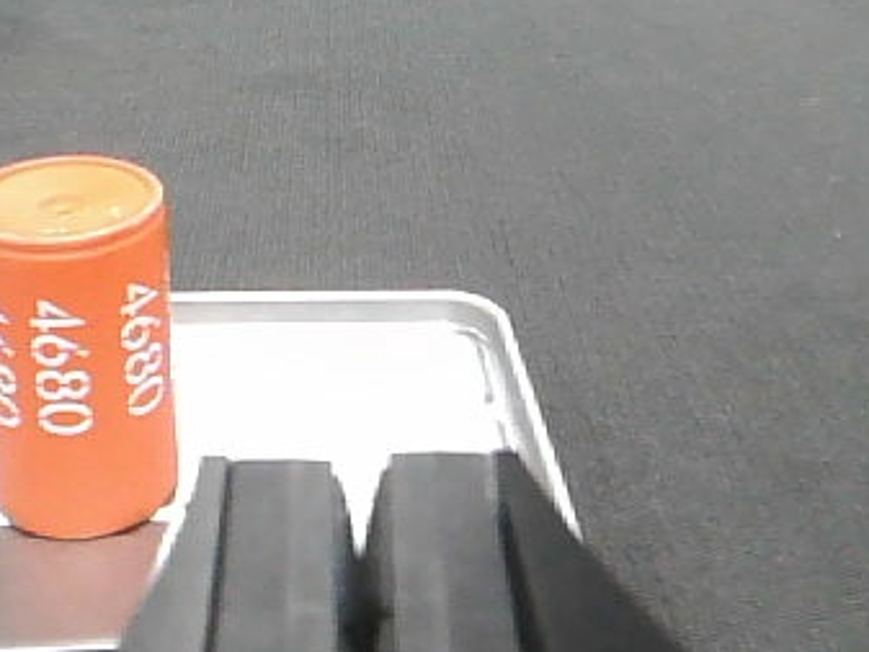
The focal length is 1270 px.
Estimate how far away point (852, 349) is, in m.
0.388
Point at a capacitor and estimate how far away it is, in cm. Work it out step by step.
Pixel: (68, 346)
Endpoints: (60, 155), (77, 539)
Span in the image = √((77 - 60)² + (539 - 155)²) = 384 px
Real span ≈ 9.1 cm
Distance = focal length · real span / span in the image = 1270 · 9.1 / 384 = 30.1 cm
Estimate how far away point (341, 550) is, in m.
0.098
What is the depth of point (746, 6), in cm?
68.6
